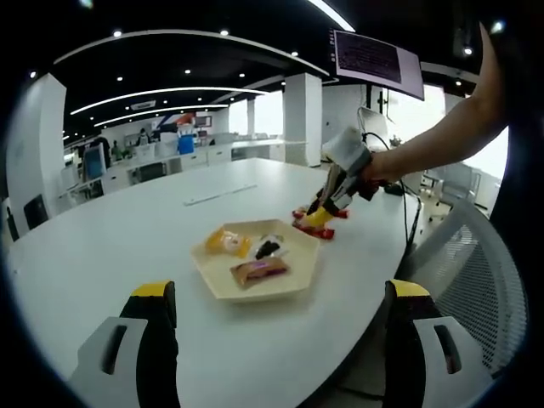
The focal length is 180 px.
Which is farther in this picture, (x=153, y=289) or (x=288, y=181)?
(x=288, y=181)

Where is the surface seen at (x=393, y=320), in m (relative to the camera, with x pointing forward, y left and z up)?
(0.065, -0.059, -0.059)

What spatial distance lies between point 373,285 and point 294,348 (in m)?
0.16

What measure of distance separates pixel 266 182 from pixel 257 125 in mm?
5716

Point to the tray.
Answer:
[255,293]

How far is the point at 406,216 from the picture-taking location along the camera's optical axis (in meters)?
0.46

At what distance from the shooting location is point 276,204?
0.55 m

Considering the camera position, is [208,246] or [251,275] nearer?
[251,275]

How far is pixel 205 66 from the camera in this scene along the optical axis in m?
3.25

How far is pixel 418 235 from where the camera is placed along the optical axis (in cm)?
42.5

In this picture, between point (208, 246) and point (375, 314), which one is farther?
point (208, 246)

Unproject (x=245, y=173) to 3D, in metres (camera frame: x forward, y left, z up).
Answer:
(0.920, 0.178, 0.170)

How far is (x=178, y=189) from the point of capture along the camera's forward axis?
0.71 metres

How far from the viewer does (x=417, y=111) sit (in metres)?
3.05

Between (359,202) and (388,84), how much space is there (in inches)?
28.05

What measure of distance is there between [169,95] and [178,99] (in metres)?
0.61

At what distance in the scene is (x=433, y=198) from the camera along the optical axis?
280.4cm

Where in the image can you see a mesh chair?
(476,272)

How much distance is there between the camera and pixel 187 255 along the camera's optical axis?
0.31 metres

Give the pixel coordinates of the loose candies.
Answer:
(323, 232)
